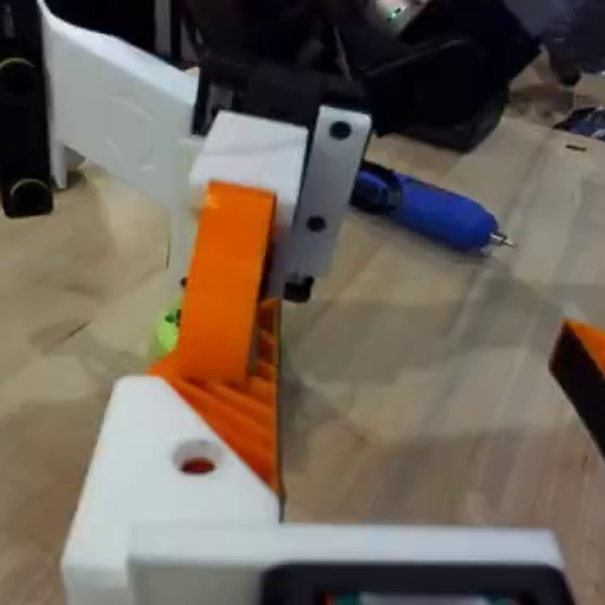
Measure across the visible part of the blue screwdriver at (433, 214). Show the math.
True size ≈ 4.5 cm
Endpoints: (425, 235), (444, 190)
Apparent size = √((444 − 425)² + (235 − 190)²) = 49 px
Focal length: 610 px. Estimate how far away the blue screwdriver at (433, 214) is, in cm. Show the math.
Distance = focal length × true size ÷ apparent size = 610 × 4.5 ÷ 49 = 56.0 cm
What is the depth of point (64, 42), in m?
0.269
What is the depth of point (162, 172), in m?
0.267
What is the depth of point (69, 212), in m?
0.569
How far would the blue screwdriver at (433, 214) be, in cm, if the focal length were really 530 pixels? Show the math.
Distance = focal length × true size ÷ apparent size = 530 × 4.5 ÷ 49 = 48.7 cm
